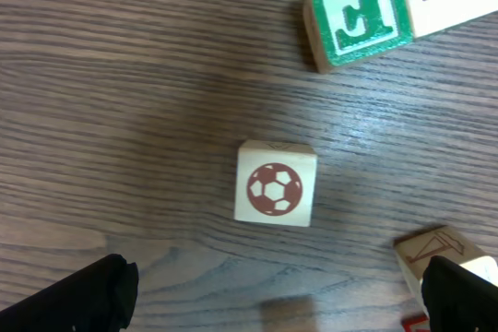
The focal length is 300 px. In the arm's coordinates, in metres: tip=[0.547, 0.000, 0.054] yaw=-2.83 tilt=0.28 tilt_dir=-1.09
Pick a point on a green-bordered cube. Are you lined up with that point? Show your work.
Green-bordered cube: at (358, 28)
Where the gripper would land: (271, 214)
Gap right in the image ≈ 0.031 m
Gap up in the image ≈ 0.079 m
Image right, in the arm's axes = (cos(yaw), sin(yaw)) = (cos(-2.83), sin(-2.83)) = (-0.952, -0.307)
Image up, in the arm's axes = (-sin(yaw), cos(yaw)) = (0.307, -0.952)
Move = gap right × image right + gap up × image up = 0.031 × (-0.952, -0.307) + 0.079 × (0.307, -0.952) = (-0.005, -0.085) m
Target = tip + move = (0.547, 0.000) + (-0.005, -0.085) = (0.542, -0.085) m
Distance to move = √((-0.005)² + (-0.085)²) = 0.085 m
Lined up (within 0.02 m)? 0.085 ≥ 0.02, so no
